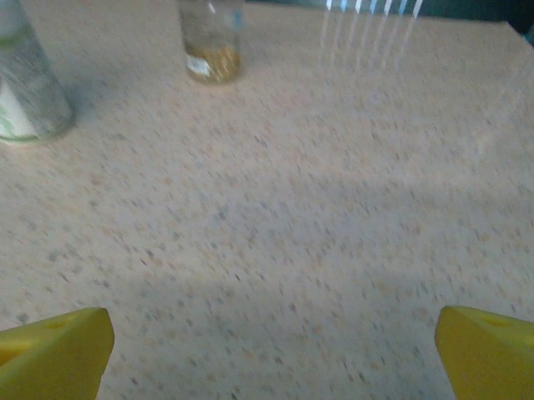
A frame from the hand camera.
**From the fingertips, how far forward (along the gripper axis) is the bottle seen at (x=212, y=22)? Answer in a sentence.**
The forward distance from the fingertips along the gripper's axis to the bottle seen at (x=212, y=22) is 8.1 in.

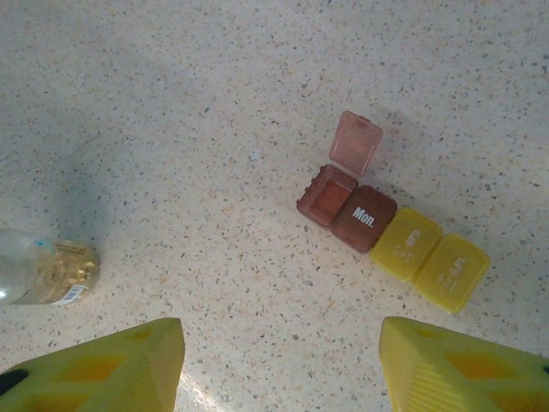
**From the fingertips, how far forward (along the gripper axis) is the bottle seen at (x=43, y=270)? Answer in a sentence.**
The forward distance from the fingertips along the gripper's axis to the bottle seen at (x=43, y=270) is 4.5 in.

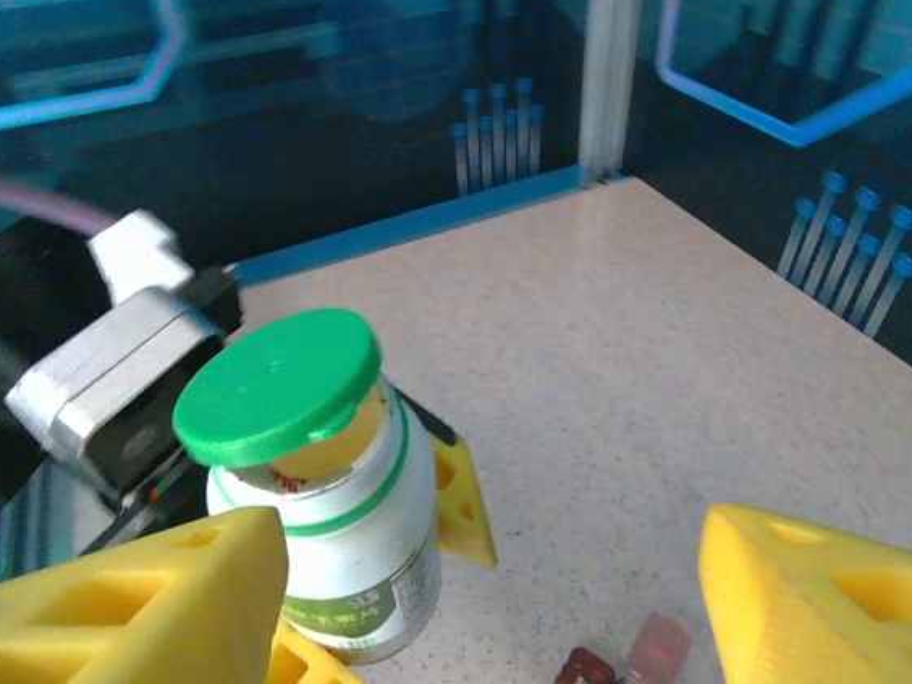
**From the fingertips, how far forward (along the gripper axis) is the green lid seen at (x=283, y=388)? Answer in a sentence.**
The forward distance from the fingertips along the gripper's axis to the green lid seen at (x=283, y=388) is 1.0 in.

